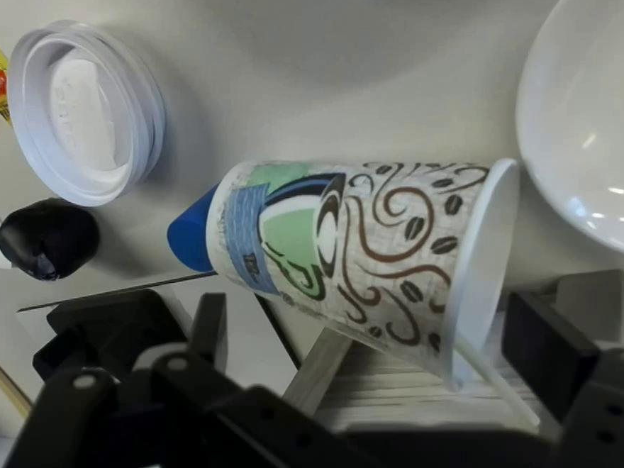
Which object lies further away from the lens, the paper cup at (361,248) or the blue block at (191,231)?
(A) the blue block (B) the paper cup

A

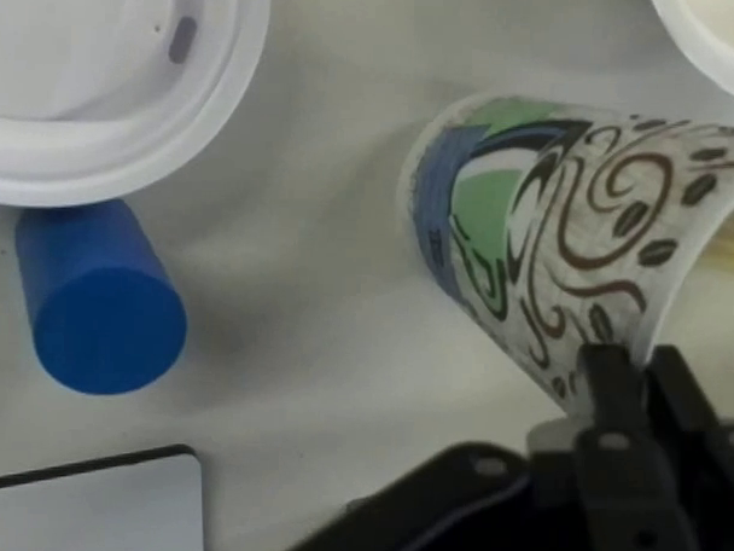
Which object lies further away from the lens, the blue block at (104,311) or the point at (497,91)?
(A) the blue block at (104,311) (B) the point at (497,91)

B

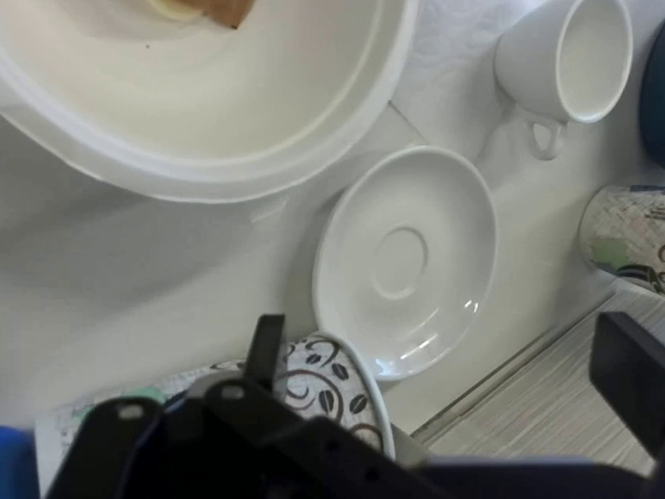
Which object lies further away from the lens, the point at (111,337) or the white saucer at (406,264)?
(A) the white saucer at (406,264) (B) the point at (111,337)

A

